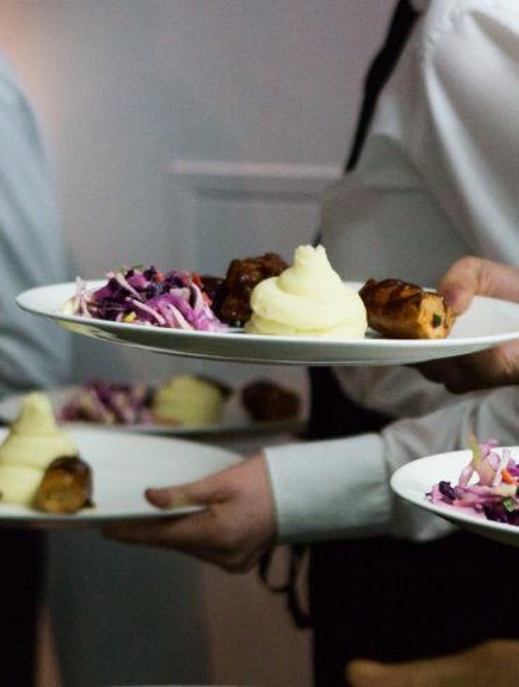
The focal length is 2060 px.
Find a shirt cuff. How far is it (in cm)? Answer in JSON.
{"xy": [330, 488], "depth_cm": 143.8}
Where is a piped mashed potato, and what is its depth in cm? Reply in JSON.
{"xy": [307, 300], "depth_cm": 107.0}
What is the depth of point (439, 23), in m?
1.241
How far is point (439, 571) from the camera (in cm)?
153.4
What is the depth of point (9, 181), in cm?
187.2
